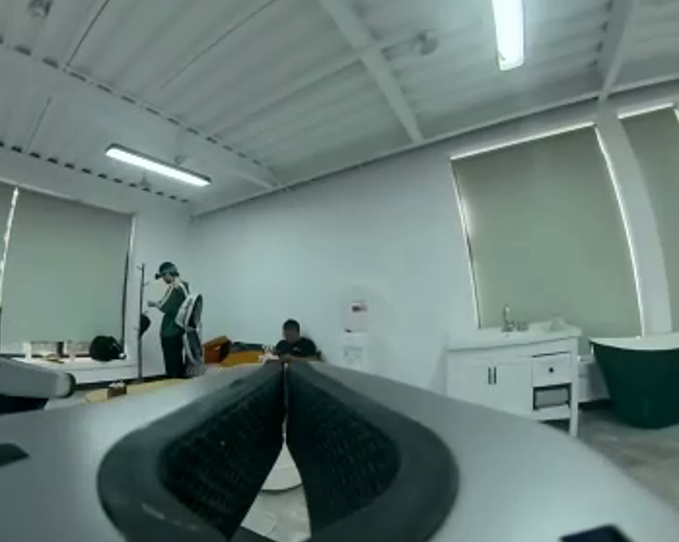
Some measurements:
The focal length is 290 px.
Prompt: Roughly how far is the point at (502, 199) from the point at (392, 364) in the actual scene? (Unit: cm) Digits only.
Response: 194

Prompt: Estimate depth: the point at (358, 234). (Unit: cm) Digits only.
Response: 328

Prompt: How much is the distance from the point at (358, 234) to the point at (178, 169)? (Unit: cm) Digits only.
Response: 207

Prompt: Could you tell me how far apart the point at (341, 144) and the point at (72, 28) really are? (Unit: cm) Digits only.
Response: 273

